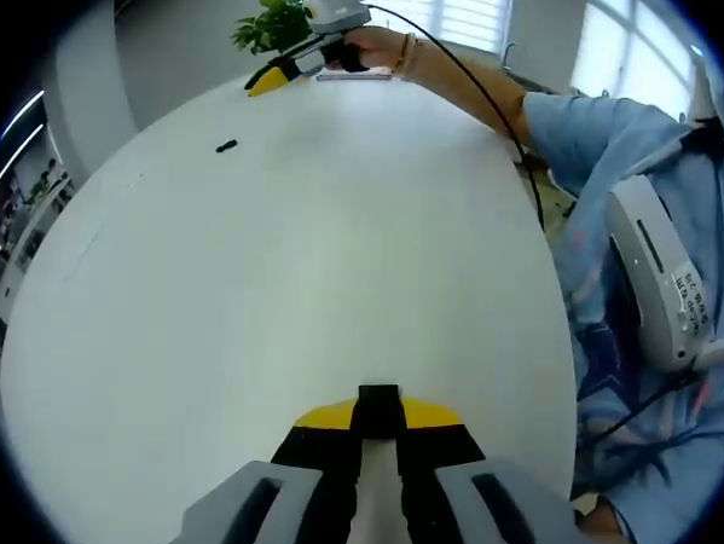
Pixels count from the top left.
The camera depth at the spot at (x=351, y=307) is 0.16 m.
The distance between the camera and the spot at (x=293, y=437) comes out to 0.07 m.
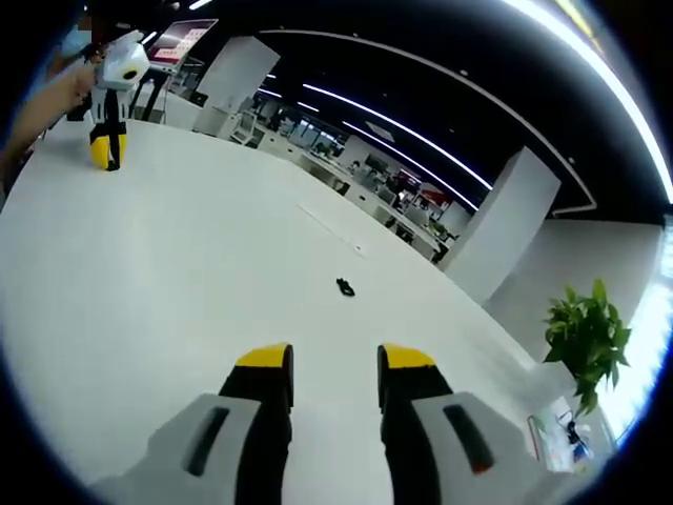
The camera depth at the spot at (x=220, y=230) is 0.25 m.
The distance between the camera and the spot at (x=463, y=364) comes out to 0.32 m.
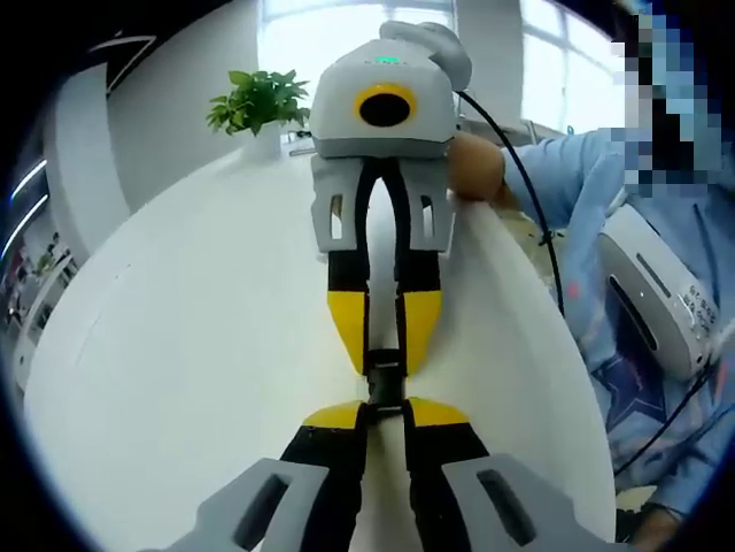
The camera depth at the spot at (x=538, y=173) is 0.24 m.
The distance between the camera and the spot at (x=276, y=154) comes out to 0.69 m.
